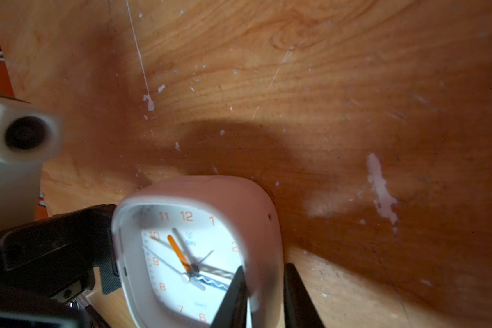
In this image, the clock near [184, 231] sits on the gripper's left.
Along the gripper's pointing direction, the dial near [181, 260] lies ahead of the fingertips by 1.6 centimetres.
Measured from the camera, the clock near [184, 231] is 11.0 centimetres away.
To bring the tool in line with the dial near [181, 260], nudge it left.
